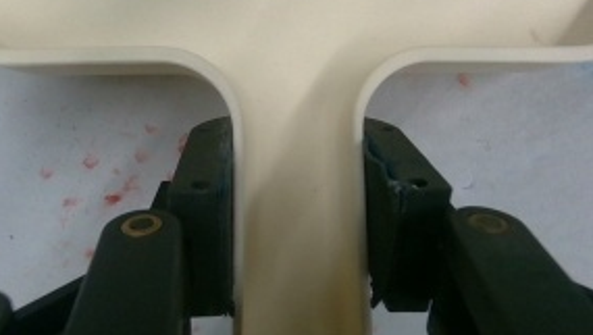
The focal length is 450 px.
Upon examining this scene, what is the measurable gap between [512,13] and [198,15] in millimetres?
74

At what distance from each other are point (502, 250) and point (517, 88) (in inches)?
3.17

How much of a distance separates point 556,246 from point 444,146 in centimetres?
4.5

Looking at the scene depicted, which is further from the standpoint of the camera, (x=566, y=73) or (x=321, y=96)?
(x=566, y=73)

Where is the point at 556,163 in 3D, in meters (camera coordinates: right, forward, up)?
(0.073, 0.132, 0.001)

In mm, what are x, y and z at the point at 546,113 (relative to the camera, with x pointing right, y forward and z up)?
(69, 131, 15)

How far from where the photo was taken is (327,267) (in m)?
0.10

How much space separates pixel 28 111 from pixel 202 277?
0.08 m

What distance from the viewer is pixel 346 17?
0.10 metres

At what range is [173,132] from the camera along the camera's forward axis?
121mm

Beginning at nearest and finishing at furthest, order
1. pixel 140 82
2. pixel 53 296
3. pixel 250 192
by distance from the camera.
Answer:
1. pixel 53 296
2. pixel 250 192
3. pixel 140 82

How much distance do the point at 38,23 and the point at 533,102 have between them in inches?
5.09

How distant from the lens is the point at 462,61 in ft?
0.28

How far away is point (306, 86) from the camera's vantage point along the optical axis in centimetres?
10.0

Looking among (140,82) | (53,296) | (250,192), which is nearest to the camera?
(53,296)

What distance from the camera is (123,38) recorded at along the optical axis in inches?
4.07

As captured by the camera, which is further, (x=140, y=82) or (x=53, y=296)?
(x=140, y=82)

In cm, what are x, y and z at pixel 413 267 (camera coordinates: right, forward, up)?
(1.9, 7.6, -1.7)

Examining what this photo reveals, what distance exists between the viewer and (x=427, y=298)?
3.06 inches

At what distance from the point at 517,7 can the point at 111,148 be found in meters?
0.11

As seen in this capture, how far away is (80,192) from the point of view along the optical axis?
0.12m

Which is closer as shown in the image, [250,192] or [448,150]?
[250,192]

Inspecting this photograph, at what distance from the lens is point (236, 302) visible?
80 mm
